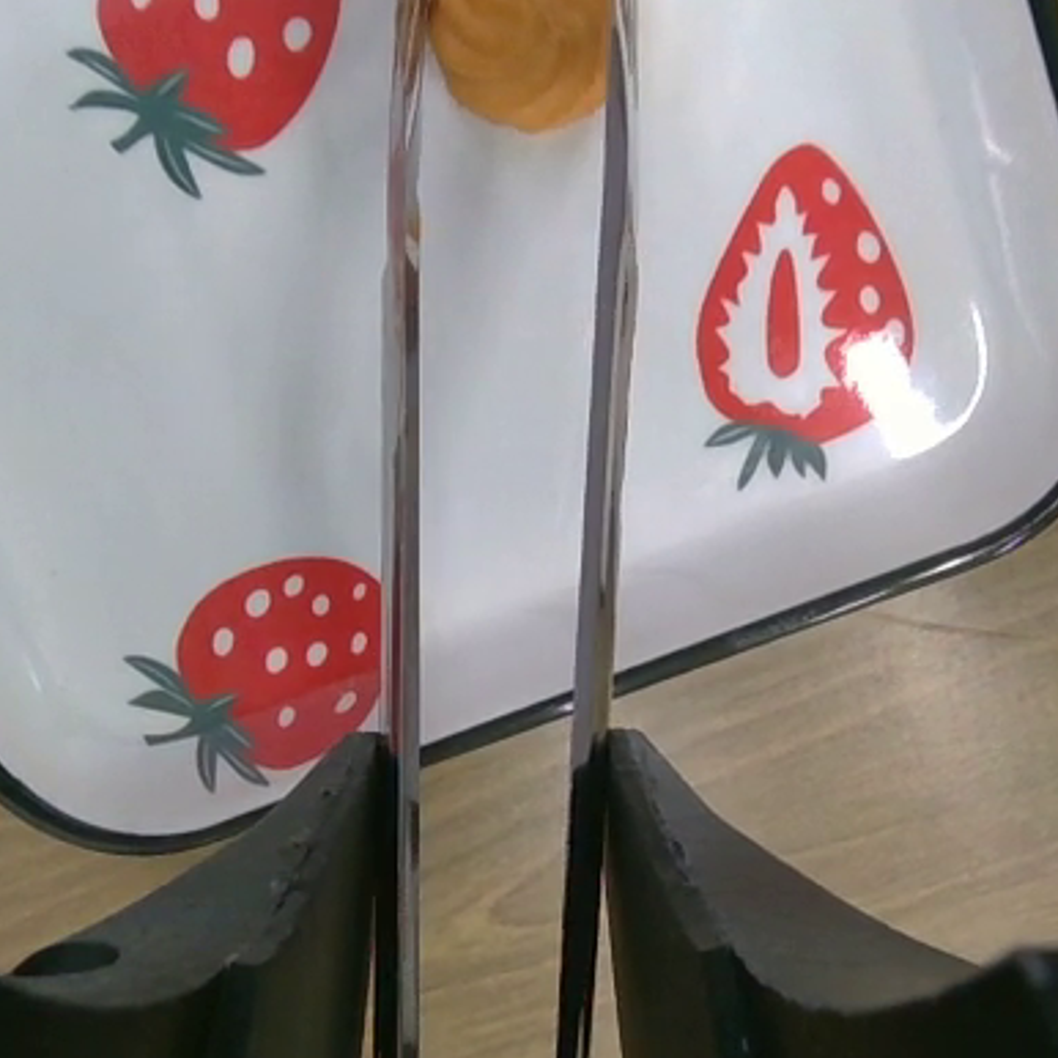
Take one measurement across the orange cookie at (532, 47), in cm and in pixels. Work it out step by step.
True size ≈ 3.4 cm
Endpoints: (434, 47), (607, 47)
Size in pixels = 607 - 434 = 173 px
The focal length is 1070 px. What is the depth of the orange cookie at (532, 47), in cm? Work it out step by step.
Depth = focal length · true size / size in pixels = 1070 · 3.4 / 173 = 21.0 cm
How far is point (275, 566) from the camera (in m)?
0.240
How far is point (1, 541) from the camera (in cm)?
23.8
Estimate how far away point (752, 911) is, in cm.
8.5
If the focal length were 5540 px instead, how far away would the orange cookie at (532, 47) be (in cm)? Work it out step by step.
Depth = focal length · true size / size in pixels = 5540 · 3.4 / 173 = 108.9 cm
